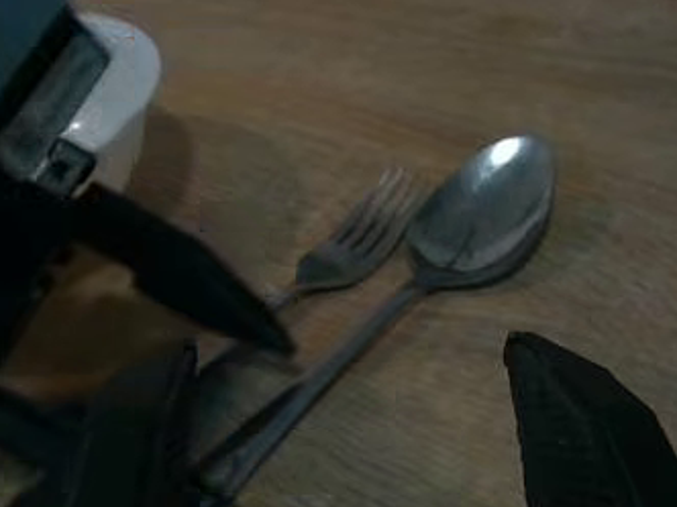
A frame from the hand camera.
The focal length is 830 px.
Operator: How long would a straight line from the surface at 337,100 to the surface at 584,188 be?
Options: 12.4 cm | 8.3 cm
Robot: 12.4 cm
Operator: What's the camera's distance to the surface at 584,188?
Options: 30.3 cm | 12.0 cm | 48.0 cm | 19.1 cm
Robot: 30.3 cm
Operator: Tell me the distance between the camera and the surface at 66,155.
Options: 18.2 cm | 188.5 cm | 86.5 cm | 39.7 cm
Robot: 18.2 cm
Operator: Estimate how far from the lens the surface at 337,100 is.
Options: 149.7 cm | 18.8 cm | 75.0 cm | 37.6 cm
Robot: 37.6 cm
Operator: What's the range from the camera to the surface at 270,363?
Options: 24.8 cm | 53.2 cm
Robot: 24.8 cm
